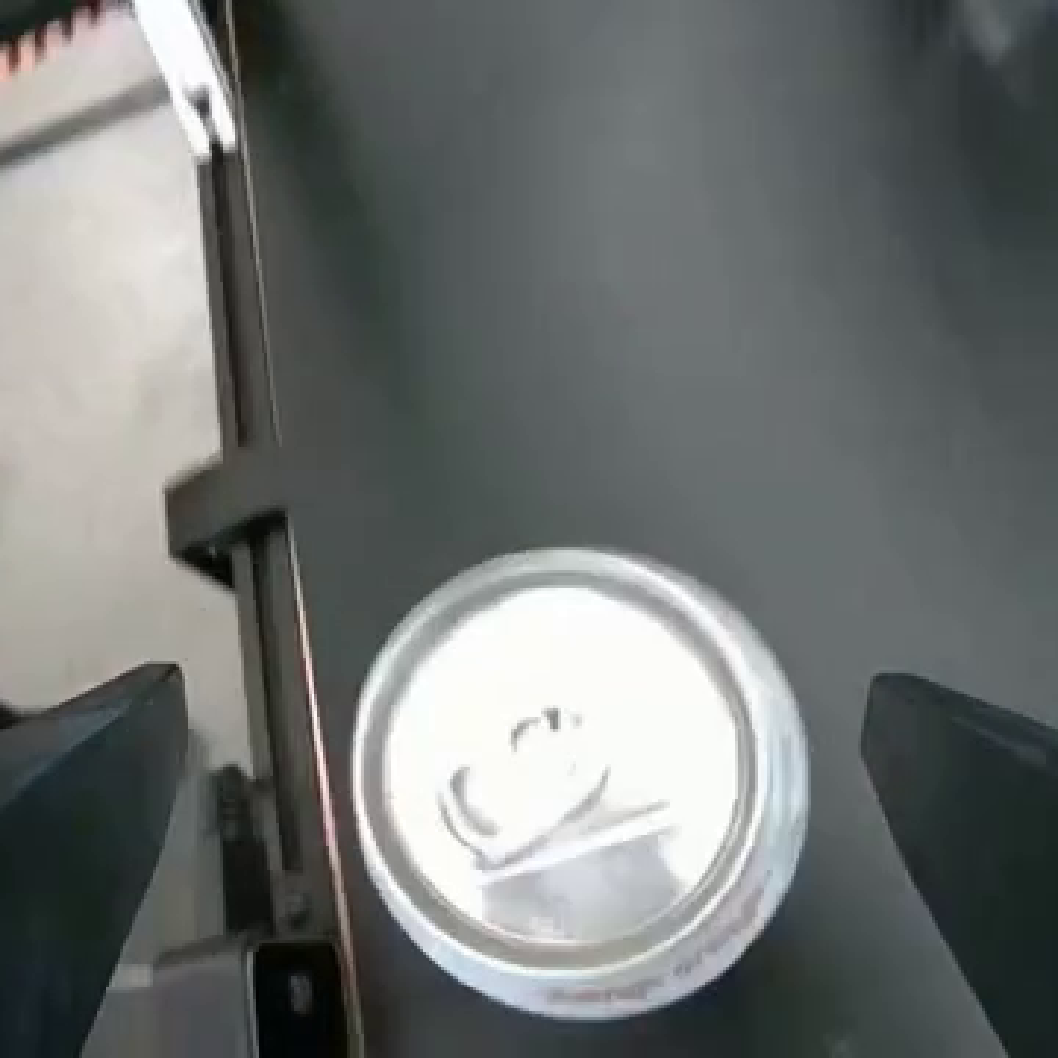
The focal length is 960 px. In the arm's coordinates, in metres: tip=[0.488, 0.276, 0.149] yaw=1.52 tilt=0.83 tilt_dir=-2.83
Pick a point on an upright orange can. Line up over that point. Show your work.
Upright orange can: at (580, 771)
Going straight down, the gripper lands at: (575, 731)
Gap right in the image ≈ 0.000 m
Gap up in the image ≈ -0.005 m
Image right, in the arm's axes = (cos(yaw), sin(yaw)) = (cos(1.52), sin(1.52)) = (0.051, 0.999)
Image up, in the arm's axes = (-sin(yaw), cos(yaw)) = (-0.999, 0.051)
Move = gap right × image right + gap up × image up = 0.000 × (0.051, 0.999) + (-0.005) × (-0.999, 0.051) = (0.005, 0.000) m
New position = tip + move = (0.488, 0.276) + (0.005, 0.000) = (0.493, 0.276) m
Distance to move = √(0.005² + 0.000²) = 0.005 m
Lined up to begin with (within 0.02 m)? 0.005 < 0.02, so yes
